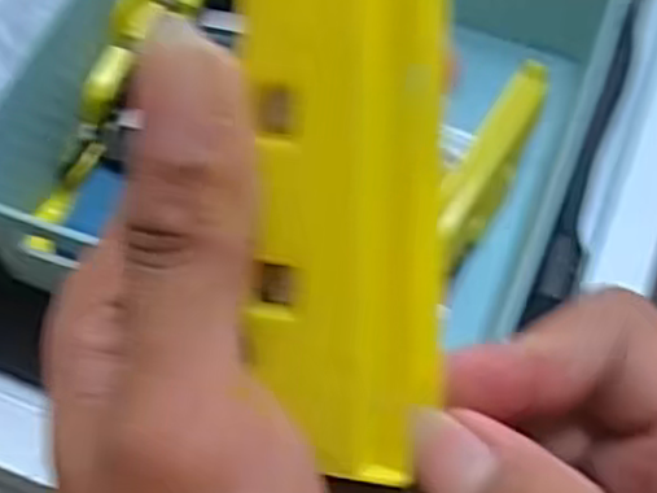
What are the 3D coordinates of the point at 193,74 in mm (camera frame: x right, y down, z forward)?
(-22, -27, 157)

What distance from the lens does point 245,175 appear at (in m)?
0.16

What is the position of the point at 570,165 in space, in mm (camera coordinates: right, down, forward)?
(105, -33, 424)

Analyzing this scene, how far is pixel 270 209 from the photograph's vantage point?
0.17m

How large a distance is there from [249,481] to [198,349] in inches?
0.93

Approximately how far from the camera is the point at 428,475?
0.567 feet

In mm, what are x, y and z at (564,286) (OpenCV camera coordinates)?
(94, 17, 382)

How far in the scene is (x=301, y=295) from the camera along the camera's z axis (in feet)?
0.55

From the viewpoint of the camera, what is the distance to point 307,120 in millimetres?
161

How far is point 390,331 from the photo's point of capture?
170 millimetres

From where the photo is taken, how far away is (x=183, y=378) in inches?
6.06

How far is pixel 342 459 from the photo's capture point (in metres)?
0.17

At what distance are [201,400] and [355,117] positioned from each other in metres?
0.05

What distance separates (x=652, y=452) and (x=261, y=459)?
0.08 metres

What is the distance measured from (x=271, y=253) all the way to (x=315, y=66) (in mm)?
33

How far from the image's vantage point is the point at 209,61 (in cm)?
15.8
